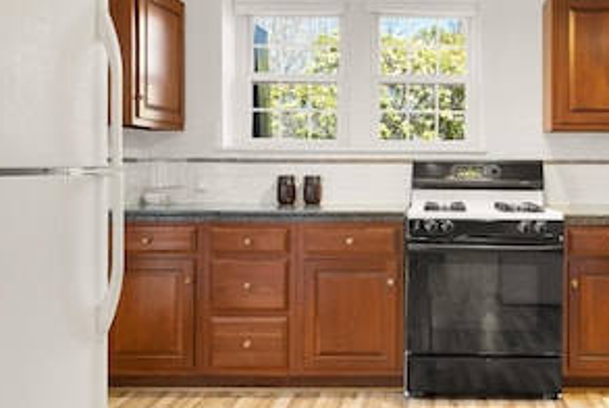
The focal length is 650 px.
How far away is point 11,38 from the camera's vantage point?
1.02 meters

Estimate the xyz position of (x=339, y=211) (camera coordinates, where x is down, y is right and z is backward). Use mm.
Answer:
(33, 197, -3402)

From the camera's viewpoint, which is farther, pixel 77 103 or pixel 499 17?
pixel 499 17

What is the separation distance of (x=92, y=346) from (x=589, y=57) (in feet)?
9.79

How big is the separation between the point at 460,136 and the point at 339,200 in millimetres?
850

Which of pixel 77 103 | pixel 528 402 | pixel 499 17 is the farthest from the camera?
pixel 499 17

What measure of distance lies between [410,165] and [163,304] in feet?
5.08

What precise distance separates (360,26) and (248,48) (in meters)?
0.72

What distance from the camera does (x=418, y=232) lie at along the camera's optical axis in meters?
3.23

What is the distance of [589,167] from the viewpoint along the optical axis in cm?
364

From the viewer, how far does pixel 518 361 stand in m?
3.15

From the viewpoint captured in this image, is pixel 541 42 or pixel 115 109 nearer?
pixel 115 109

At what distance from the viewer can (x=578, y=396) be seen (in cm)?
313

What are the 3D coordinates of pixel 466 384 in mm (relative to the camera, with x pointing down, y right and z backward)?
(887, 809, -3196)

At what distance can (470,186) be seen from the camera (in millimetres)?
3724

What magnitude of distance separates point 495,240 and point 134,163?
7.12 feet

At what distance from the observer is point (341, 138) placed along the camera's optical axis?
159 inches

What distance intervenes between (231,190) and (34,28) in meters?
3.04

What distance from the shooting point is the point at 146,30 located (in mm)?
3592

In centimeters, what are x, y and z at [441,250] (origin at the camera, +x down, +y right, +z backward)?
(23, 69, -321)

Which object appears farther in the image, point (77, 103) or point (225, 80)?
point (225, 80)

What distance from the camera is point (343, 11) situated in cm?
399

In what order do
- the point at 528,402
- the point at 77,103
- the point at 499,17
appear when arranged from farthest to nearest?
1. the point at 499,17
2. the point at 528,402
3. the point at 77,103
